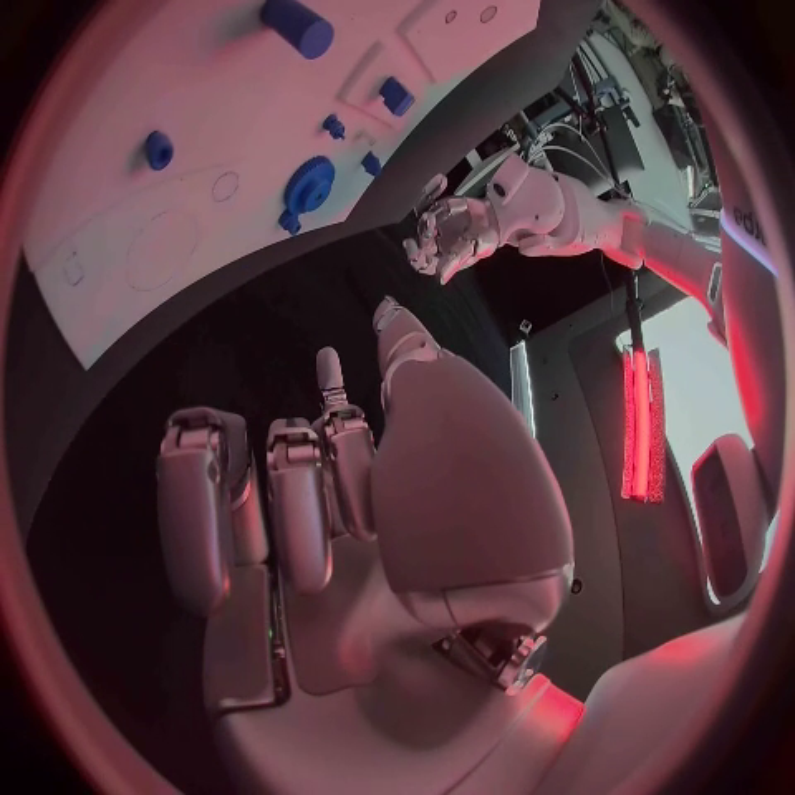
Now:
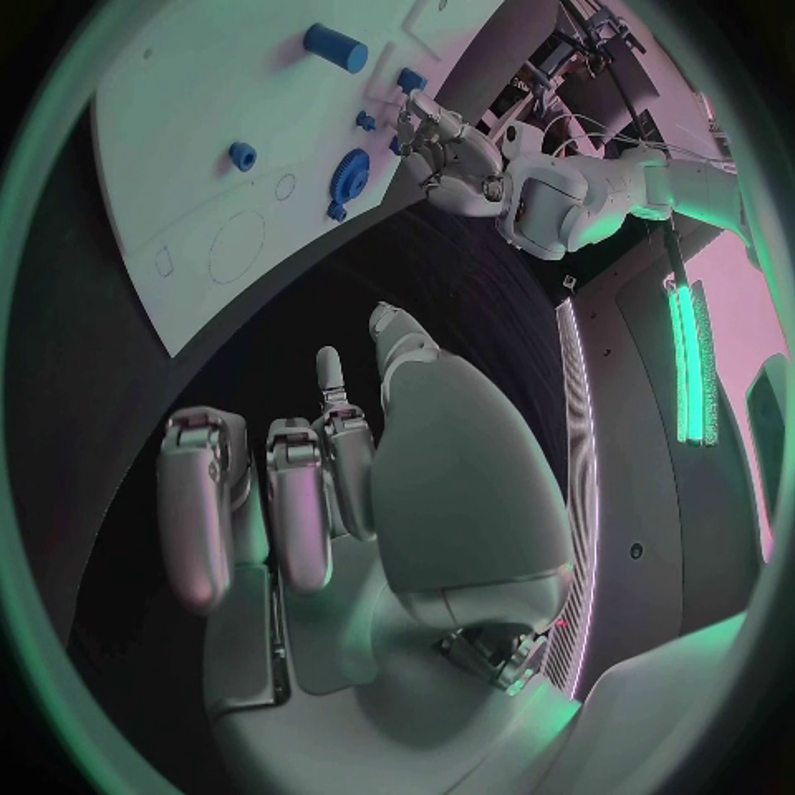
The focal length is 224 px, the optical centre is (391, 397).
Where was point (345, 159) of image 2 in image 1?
[305, 166]
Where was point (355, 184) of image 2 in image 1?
[314, 195]
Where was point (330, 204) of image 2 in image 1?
[283, 213]
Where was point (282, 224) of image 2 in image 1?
[220, 229]
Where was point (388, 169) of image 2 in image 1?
[356, 186]
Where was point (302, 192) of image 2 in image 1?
[247, 196]
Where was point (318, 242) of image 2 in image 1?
[268, 251]
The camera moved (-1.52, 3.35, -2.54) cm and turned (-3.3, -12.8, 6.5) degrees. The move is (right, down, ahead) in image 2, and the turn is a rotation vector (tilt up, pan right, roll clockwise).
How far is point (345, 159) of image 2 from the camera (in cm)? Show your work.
Same point in image 1: (305, 166)
Lens distortion: too large to triangulate
Depth ≈ 19.6 cm
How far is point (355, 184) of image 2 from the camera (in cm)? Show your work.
Same point in image 1: (314, 195)
Lens distortion: too large to triangulate
Depth ≈ 22.6 cm
